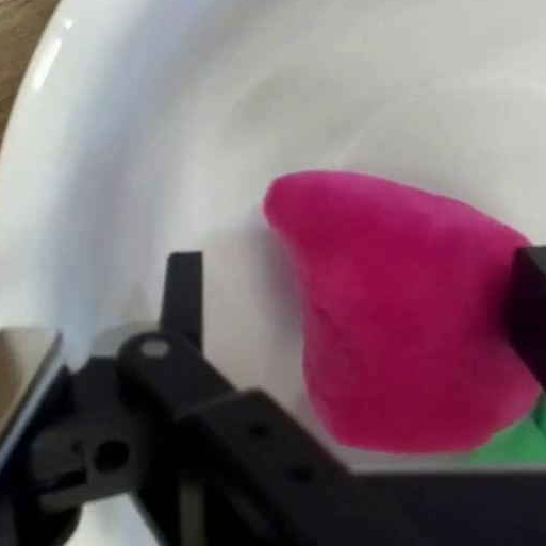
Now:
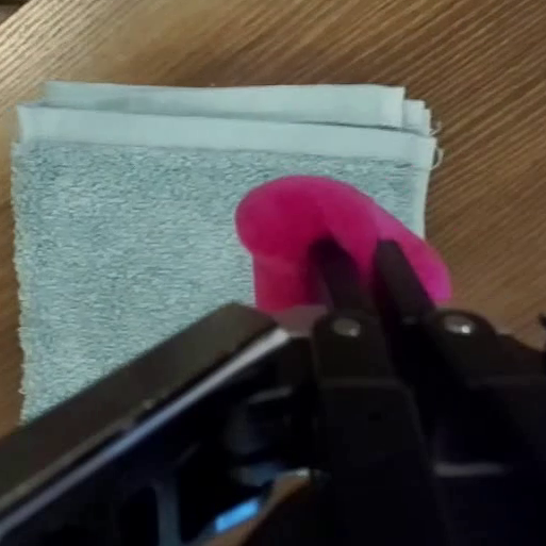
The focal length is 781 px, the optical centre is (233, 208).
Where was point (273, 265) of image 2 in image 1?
moved
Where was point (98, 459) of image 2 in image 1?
on the gripper
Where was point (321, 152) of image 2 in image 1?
out of view
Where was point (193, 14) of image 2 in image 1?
out of view
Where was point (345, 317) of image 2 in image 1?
on the gripper
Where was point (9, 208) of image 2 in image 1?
out of view
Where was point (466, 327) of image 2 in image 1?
on the gripper
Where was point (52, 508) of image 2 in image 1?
on the gripper
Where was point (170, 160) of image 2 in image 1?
out of view
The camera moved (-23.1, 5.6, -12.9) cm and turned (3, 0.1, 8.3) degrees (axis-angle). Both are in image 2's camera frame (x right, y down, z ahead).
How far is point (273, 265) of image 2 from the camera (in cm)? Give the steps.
In image 1: it moved, so can't triangulate
Depth ≈ 18.4 cm
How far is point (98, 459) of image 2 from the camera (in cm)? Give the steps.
In image 1: it moves with the camera, so can't triangulate
Depth ≈ 9.5 cm
